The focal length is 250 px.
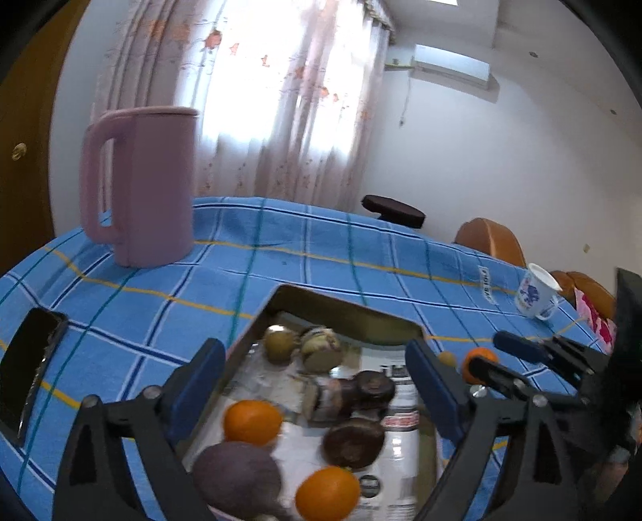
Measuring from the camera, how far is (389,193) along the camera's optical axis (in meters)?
2.419

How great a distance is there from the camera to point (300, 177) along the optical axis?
1.600m

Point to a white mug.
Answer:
[536,295]

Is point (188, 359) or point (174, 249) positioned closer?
point (188, 359)

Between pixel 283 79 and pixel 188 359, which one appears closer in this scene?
pixel 188 359

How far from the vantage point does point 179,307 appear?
0.228m

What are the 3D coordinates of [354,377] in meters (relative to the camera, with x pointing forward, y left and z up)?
(0.184, -0.033, -0.083)

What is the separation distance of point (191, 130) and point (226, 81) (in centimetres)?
87.6

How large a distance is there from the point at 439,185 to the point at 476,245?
1.072m

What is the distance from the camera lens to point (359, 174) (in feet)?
7.593

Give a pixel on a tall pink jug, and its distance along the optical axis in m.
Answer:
[141,188], 0.233 m

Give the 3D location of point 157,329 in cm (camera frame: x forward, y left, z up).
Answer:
(19.4, 14.8, -5.2)

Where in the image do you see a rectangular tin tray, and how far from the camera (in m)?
(349, 317), 0.236 m

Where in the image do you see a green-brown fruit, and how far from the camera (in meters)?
(280,346), 0.195 meters

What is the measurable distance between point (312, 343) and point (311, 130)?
5.277ft

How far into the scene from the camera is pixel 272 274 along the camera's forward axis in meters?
0.331

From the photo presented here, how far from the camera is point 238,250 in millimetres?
365

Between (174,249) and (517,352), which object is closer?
(517,352)

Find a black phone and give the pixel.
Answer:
(28, 373)

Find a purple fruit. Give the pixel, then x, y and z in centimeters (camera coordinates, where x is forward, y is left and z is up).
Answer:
(237, 477), at (7.8, 3.4, -9.1)

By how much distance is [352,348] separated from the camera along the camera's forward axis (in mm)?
238

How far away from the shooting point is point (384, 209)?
200.6 cm

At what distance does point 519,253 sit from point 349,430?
155.9 cm
